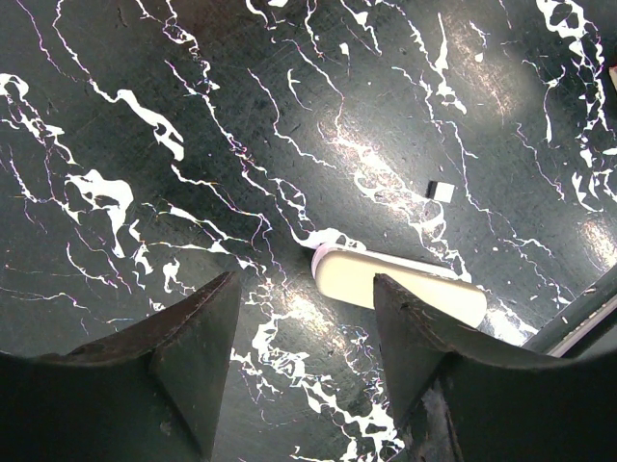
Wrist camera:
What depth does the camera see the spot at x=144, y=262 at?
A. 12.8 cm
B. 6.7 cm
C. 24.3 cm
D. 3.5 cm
C.
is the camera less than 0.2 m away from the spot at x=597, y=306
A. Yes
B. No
B.
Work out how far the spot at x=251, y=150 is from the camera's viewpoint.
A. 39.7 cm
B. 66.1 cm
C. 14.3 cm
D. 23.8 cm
D.
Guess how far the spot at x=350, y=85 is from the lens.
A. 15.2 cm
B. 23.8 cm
B.
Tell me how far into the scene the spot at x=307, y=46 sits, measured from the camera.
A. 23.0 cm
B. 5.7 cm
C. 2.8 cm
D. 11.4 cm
A.
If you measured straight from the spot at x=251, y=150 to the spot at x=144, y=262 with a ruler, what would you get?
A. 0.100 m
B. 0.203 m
A.
